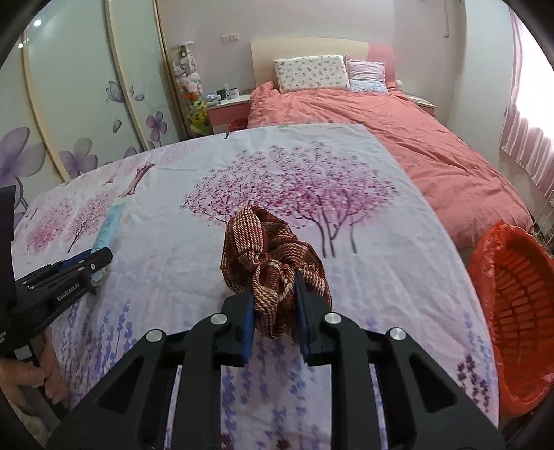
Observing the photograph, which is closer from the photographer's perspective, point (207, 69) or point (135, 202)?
point (135, 202)

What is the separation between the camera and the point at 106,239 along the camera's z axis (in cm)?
17.8

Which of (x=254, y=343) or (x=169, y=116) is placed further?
(x=169, y=116)

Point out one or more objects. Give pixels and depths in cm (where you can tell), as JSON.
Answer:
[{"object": "brown checked scrunchie", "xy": [270, 256], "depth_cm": 12.1}, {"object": "orange basket", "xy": [519, 312]}]

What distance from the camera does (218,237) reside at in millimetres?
205

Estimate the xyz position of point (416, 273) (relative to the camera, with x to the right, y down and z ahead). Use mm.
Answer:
(119, 41, 153)

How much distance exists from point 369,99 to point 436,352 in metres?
1.816

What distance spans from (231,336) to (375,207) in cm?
19.7

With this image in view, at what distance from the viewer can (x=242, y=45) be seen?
1.488m

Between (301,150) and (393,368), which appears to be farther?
(301,150)

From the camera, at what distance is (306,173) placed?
264mm

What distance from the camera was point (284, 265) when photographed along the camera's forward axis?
11.5 centimetres

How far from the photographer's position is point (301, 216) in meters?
0.214

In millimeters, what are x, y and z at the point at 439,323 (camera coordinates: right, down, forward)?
(128, 76, 118)

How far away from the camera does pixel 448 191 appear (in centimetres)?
58.3

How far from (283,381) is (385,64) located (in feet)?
8.294

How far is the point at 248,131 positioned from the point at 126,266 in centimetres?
31.9

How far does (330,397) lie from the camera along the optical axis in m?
0.102
